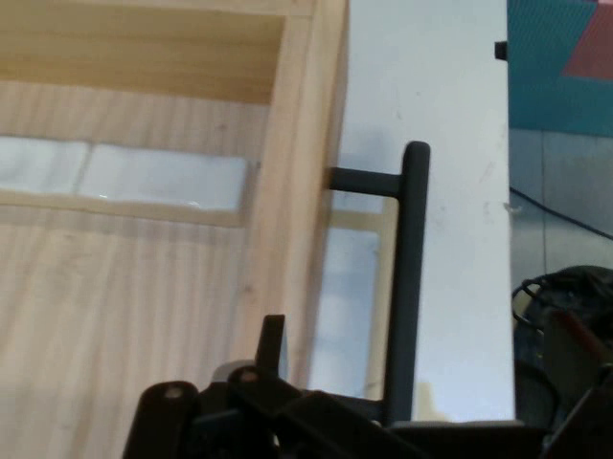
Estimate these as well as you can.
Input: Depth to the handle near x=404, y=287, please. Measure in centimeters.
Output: 30.7 cm
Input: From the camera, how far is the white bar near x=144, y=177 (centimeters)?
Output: 36.8 cm
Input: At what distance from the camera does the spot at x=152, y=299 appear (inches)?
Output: 14.2 in
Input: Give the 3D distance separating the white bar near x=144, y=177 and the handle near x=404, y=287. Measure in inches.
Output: 7.0 in
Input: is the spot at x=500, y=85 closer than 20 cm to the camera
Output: no
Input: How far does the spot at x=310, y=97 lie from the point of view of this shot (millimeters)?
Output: 296 mm
